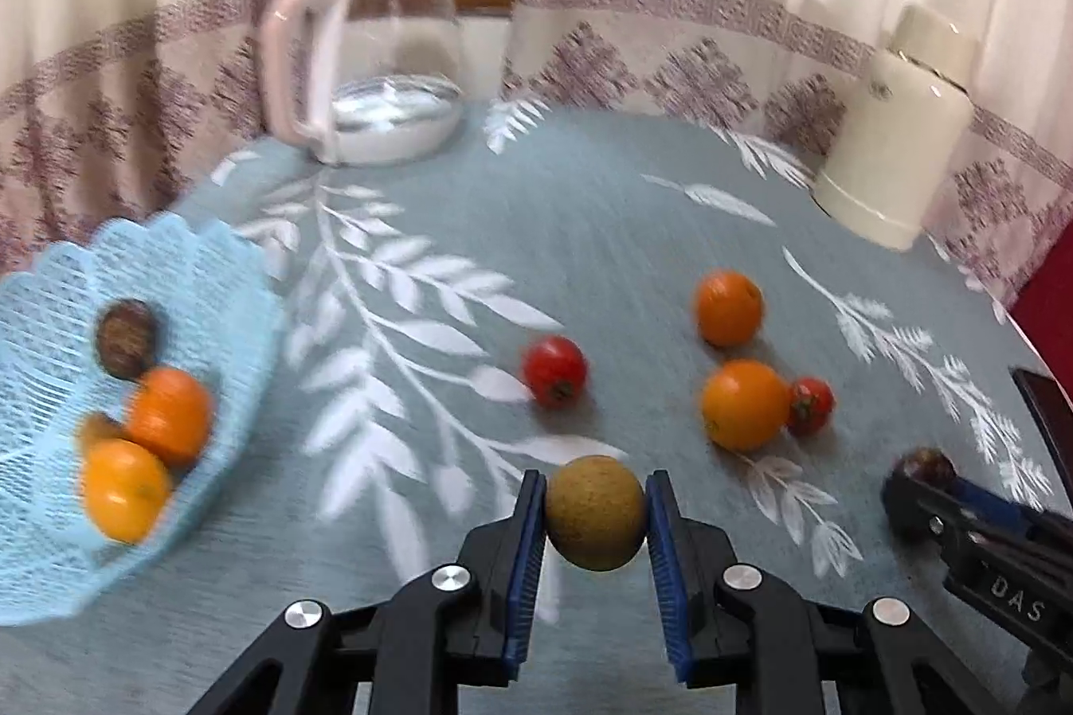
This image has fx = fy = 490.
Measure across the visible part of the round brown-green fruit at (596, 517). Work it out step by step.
Actual span ~ 2.8 cm
Opposite edges: (596, 455), (596, 572)
Apparent span = 572 - 455 = 117 px
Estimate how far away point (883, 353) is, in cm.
27.8
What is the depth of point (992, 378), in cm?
29.0
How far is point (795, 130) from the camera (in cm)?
60.4
